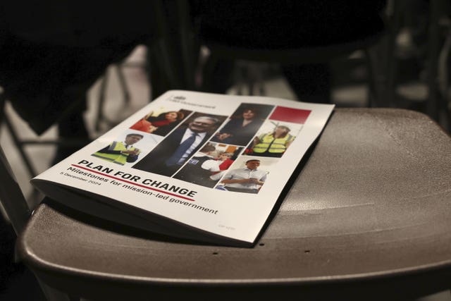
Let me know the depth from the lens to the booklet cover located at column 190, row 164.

61.4 centimeters

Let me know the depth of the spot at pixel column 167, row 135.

66.2 centimeters

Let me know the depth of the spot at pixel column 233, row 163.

61.6 centimeters

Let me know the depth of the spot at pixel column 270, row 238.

53.7 centimeters

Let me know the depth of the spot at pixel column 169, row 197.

56.5 centimeters

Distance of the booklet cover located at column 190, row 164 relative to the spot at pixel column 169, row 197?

5.8 centimeters

